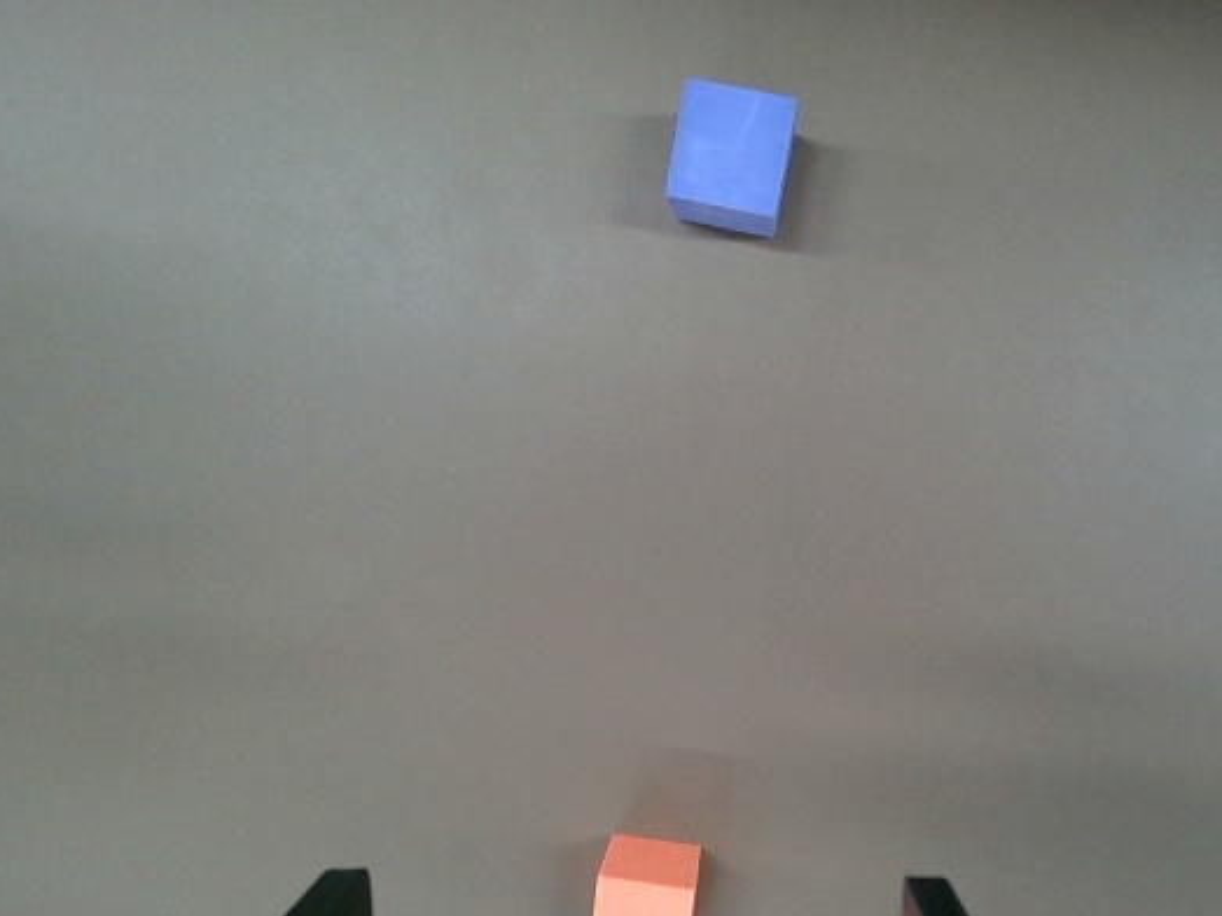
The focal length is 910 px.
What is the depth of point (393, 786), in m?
0.607
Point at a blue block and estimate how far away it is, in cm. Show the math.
Pixel: (732, 141)
Edges: (675, 148), (785, 167)
Apparent size = √((785 − 675)² + (167 − 148)²) = 112 px
Physical size ≈ 5.9 cm
Depth = focal length × physical size ÷ apparent size = 910 × 5.9 ÷ 112 = 47.9 cm
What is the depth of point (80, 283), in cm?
56.1
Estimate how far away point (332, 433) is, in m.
0.568
